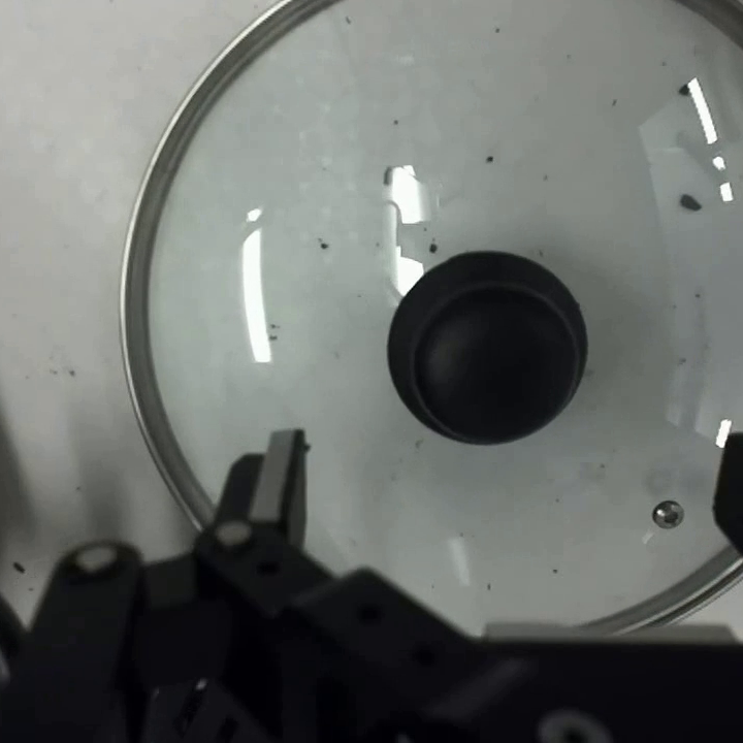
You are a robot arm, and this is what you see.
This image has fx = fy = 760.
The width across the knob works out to 6 cm.
